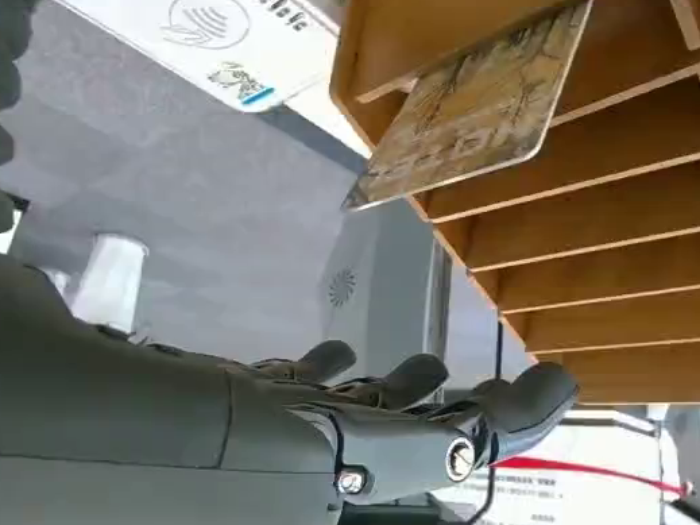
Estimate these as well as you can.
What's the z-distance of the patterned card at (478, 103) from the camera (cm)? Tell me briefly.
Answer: The camera sees the patterned card at (478, 103) at a depth of 13.2 centimeters.
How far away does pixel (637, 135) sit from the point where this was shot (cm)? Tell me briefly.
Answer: The camera is separated from pixel (637, 135) by 16.3 centimeters.
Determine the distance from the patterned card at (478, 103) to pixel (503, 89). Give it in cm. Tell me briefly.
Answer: Pixel (503, 89) lies at a distance from the patterned card at (478, 103) of about 0.7 centimeters.
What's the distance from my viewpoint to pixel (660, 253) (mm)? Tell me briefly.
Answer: From where the picture was taken, pixel (660, 253) is about 196 millimeters away.
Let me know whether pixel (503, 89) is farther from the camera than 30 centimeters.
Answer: No.
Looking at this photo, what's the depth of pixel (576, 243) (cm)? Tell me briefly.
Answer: The range from the camera to pixel (576, 243) is 19.3 centimeters.
